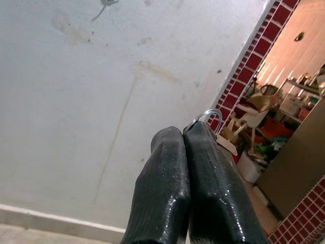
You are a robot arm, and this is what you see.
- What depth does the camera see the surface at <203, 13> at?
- Depth: 60.9 cm.
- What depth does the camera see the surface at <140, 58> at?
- Depth: 64.0 cm.
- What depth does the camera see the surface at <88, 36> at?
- Depth: 59.8 cm.
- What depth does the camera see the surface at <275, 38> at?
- Depth: 60.6 cm.
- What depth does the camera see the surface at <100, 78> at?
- Depth: 65.1 cm.
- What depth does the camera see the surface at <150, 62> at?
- Depth: 64.7 cm.
